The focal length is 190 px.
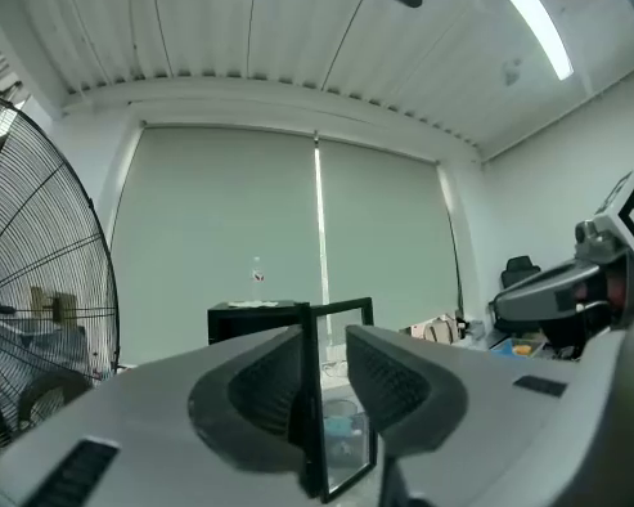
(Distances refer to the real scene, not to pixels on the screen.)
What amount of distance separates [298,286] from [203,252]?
772mm

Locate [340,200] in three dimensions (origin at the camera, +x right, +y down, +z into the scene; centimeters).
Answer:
(21.4, -49.5, 173.8)

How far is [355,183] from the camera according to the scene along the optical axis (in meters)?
1.817

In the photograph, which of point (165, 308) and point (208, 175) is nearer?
point (165, 308)

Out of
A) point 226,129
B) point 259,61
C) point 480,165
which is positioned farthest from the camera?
point 480,165

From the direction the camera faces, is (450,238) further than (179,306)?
Yes

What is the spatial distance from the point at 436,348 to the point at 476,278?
2560mm

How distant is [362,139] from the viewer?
185.4 centimetres

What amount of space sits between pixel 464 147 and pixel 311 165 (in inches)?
96.68

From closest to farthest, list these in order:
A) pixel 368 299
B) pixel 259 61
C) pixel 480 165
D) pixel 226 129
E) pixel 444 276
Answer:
pixel 368 299
pixel 259 61
pixel 226 129
pixel 444 276
pixel 480 165

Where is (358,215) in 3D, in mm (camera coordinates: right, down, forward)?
(388, -354, 1768)

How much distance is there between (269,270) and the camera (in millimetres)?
1481

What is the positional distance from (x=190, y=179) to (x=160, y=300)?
3.250ft

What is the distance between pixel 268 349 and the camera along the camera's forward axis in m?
0.094

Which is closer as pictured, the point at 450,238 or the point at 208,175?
the point at 208,175

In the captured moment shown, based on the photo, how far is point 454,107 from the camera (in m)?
1.599

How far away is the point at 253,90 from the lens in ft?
4.594

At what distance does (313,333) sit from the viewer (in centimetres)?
72.1

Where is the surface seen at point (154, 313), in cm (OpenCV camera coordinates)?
(-119.2, 47.0, 119.8)

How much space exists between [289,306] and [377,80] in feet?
6.943

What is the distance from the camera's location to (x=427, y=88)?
4.630ft

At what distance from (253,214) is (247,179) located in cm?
32.7

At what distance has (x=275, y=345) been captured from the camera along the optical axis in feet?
0.324
